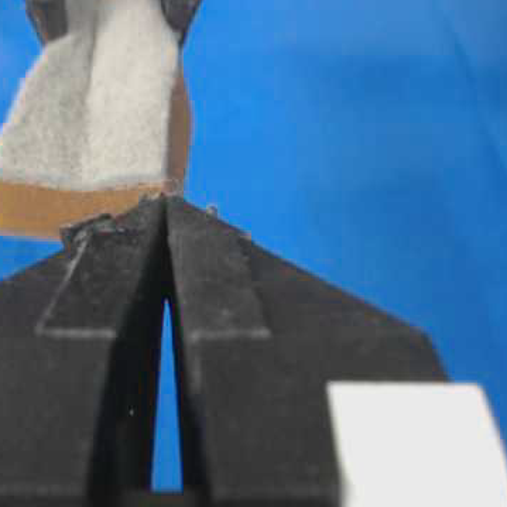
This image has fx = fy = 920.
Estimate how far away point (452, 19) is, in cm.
59.0
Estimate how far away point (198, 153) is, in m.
0.512
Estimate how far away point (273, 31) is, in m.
0.587
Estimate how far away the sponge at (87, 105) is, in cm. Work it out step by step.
True size ≈ 6.0 cm
Edges: (8, 113), (187, 97)
Size in pixels = sqrt((187 - 8)^2 + (113 - 97)^2) = 180 px
Depth = focal length * true size / size in pixels = 920 * 6.0 / 180 = 30.7 cm
